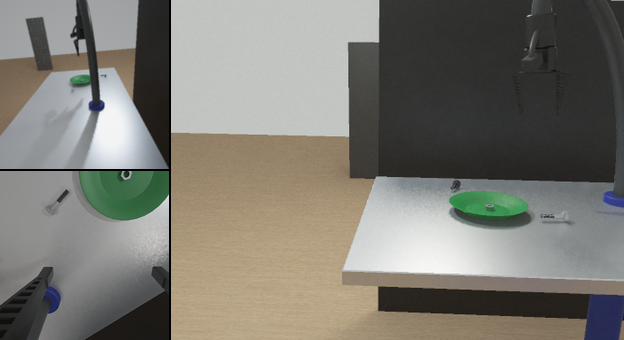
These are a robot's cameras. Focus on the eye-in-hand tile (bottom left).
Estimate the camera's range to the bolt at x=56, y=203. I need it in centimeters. 31.8 centimeters
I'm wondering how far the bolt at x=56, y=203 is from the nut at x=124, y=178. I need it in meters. 0.149 meters
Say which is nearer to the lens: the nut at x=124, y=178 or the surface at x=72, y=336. the nut at x=124, y=178
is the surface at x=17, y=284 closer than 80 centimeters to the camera yes
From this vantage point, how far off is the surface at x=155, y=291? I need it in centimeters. 40.5 centimeters
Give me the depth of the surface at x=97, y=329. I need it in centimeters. 47.3 centimeters
